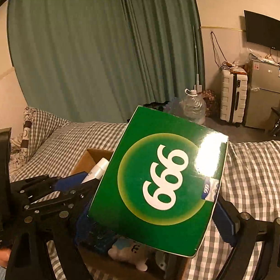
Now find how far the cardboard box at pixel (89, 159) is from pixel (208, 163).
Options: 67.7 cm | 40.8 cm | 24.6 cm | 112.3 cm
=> 24.6 cm
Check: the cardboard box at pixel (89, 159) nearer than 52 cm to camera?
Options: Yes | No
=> Yes
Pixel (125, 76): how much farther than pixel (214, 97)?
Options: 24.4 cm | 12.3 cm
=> 24.4 cm
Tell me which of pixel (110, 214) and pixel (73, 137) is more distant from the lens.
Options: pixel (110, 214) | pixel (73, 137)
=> pixel (73, 137)
